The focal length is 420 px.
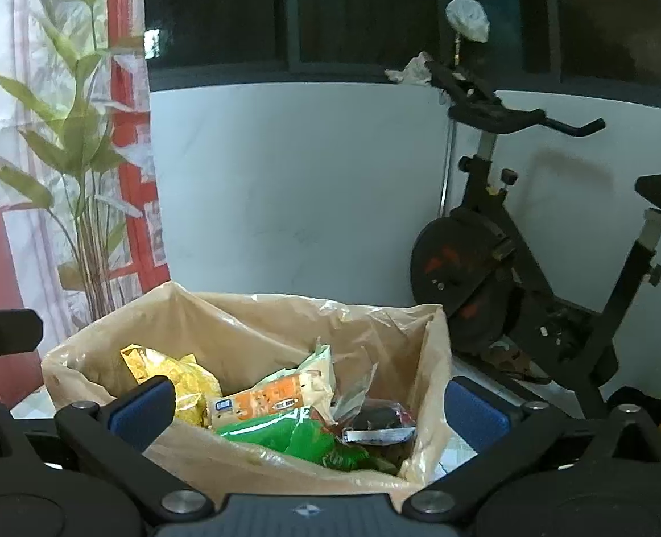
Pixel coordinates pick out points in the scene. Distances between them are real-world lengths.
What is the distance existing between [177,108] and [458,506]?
1193mm

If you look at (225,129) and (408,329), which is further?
(225,129)

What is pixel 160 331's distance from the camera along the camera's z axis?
0.407 metres

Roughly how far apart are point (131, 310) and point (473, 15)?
63.00 inches

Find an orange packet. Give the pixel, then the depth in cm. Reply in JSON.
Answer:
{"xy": [271, 400], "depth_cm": 32.5}

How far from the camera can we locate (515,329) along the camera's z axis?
48.96 inches

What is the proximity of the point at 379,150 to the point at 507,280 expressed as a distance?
24.45 inches

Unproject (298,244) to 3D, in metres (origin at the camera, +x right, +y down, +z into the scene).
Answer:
(-0.102, -0.079, 1.383)

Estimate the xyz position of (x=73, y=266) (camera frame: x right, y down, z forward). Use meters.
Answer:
(-0.460, -0.005, 0.662)

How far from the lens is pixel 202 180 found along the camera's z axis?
115.7 cm

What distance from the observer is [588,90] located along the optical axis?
1.133m

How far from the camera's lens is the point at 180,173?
3.654ft

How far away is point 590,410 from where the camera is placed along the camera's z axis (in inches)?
38.66

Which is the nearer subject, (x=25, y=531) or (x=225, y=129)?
(x=25, y=531)

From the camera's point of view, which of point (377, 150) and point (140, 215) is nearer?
point (140, 215)

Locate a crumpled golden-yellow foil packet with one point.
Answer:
(175, 377)

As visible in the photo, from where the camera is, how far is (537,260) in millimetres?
1354

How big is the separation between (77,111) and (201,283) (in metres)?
0.708

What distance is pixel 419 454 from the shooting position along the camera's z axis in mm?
209

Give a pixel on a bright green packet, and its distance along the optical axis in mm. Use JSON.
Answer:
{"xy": [288, 437], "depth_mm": 267}
